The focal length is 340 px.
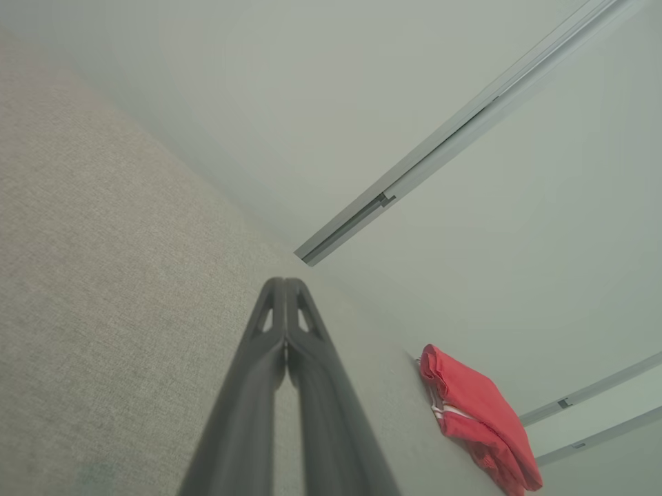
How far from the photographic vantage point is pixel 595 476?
107.4 cm

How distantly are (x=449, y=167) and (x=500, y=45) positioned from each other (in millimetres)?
225

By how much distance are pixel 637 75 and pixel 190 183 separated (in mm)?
836

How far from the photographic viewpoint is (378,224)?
2.598ft

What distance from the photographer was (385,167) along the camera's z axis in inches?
28.34

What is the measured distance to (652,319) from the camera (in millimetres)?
1025

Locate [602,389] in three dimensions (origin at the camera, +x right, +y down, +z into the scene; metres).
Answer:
(0.885, 0.464, 1.152)

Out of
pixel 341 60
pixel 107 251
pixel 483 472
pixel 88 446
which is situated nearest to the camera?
pixel 88 446

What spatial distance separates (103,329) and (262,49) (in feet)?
1.844

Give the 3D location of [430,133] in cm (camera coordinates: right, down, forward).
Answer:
(19.5, -22.4, 69.9)

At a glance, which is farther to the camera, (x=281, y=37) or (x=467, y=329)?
(x=467, y=329)

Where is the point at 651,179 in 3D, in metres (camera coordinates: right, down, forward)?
(0.706, -0.151, 0.802)

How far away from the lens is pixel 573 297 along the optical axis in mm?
960

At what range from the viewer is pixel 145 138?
36.8 cm

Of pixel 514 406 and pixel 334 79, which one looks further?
pixel 514 406

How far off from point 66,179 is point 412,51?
592 mm

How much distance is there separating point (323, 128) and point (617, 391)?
49.94 inches

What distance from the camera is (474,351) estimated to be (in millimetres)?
1026

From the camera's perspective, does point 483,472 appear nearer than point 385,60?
Yes

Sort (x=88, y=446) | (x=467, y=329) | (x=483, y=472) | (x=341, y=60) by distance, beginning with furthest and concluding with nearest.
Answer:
(x=467, y=329)
(x=341, y=60)
(x=483, y=472)
(x=88, y=446)

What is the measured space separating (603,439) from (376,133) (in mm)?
1195

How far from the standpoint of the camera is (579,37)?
63.2 cm

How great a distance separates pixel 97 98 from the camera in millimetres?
344
